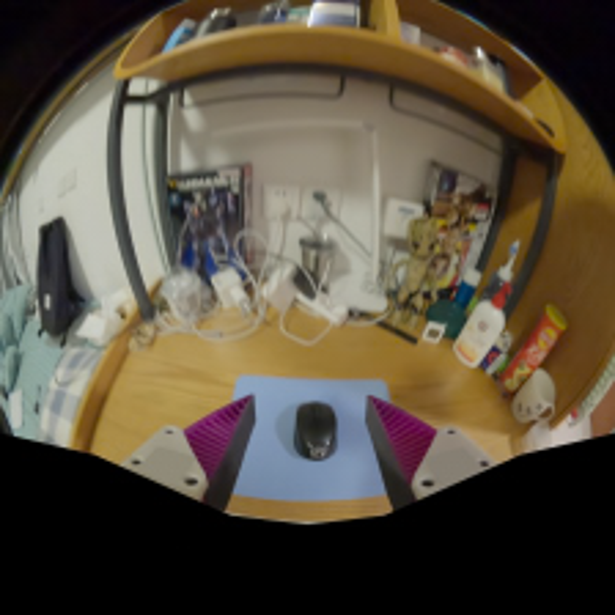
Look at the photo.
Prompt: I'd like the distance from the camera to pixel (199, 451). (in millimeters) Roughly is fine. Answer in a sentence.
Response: The distance from the camera to pixel (199, 451) is 86 mm.

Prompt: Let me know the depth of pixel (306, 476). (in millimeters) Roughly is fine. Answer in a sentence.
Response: Pixel (306, 476) lies at roughly 276 mm from the camera.

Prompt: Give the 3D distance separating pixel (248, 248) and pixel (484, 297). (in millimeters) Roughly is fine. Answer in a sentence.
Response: The distance from pixel (248, 248) to pixel (484, 297) is 605 mm.

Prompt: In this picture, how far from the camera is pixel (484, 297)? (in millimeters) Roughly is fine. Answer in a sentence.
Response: The z-distance from the camera to pixel (484, 297) is 484 mm.

